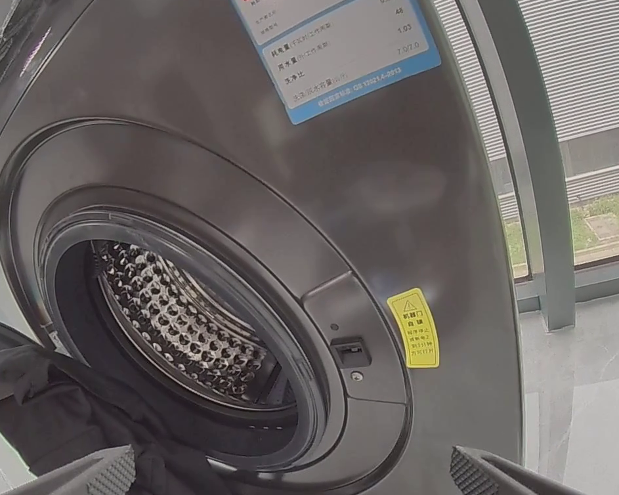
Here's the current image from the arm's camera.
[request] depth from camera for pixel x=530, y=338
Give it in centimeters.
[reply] From the lens, pixel x=530, y=338 is about 71.0cm away.
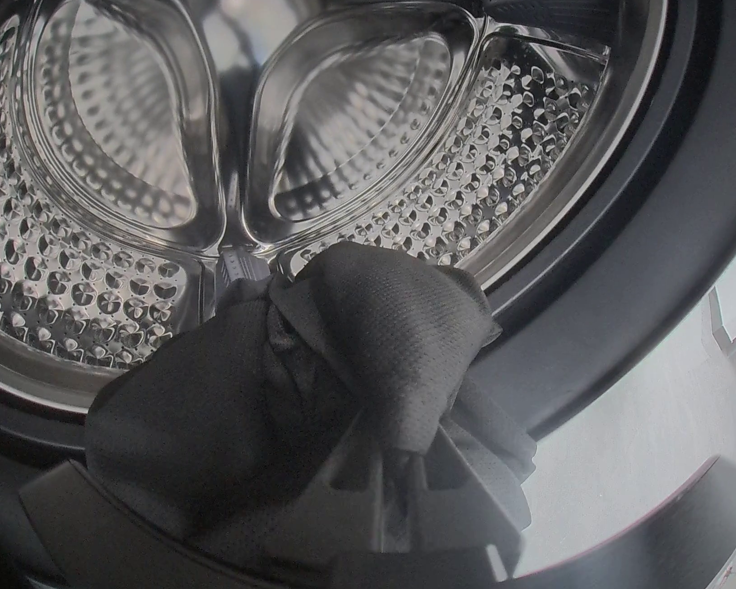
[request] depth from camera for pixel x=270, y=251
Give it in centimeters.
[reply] From the lens, pixel x=270, y=251 is about 31.4cm away.
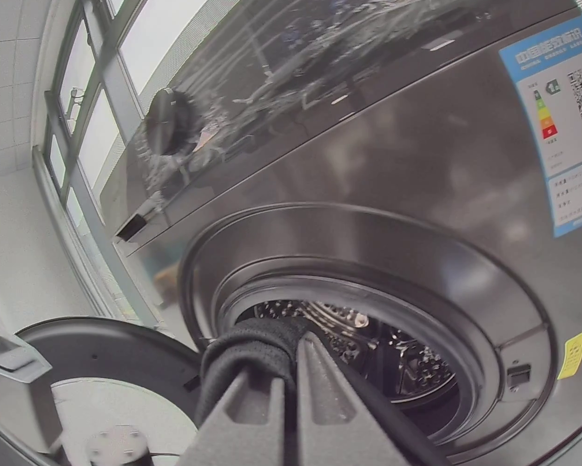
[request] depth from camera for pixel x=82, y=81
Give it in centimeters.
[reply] From the lens, pixel x=82, y=81 is about 132.1cm away.
